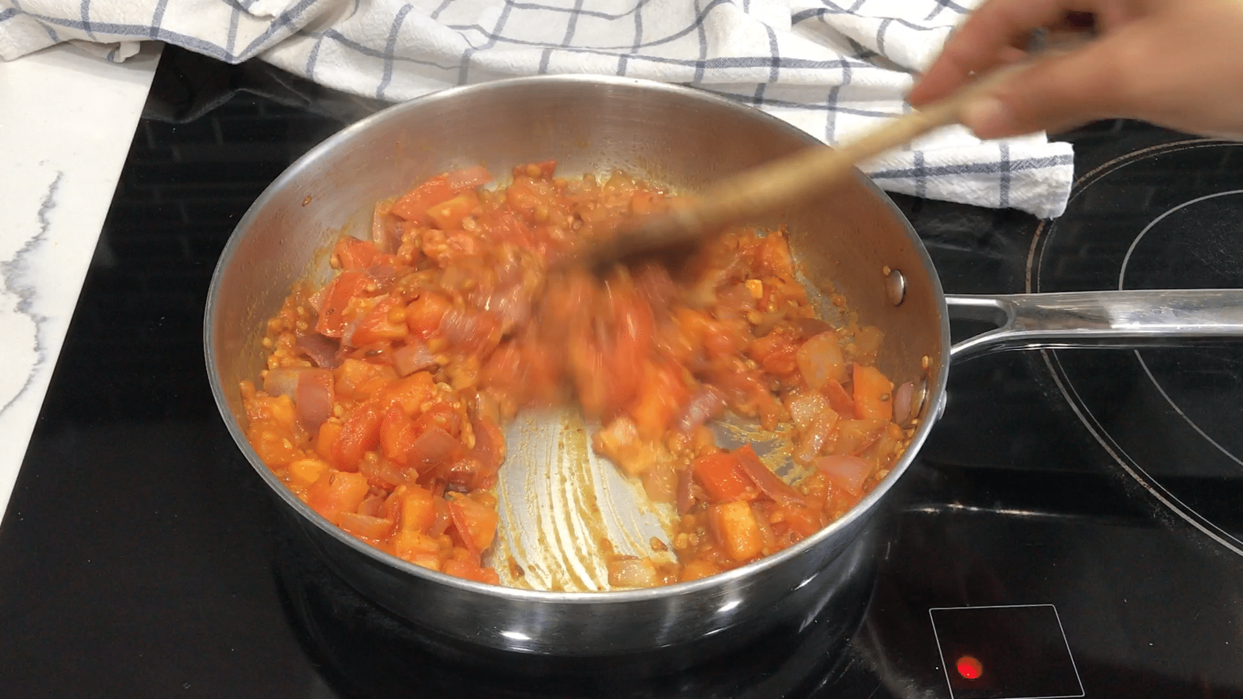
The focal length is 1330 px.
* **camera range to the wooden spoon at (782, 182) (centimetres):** 46.8
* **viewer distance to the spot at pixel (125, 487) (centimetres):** 47.6
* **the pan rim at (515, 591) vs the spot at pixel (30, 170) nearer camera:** pan rim at (515, 591)
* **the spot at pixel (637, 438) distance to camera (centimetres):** 51.4
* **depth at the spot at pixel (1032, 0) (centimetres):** 45.0
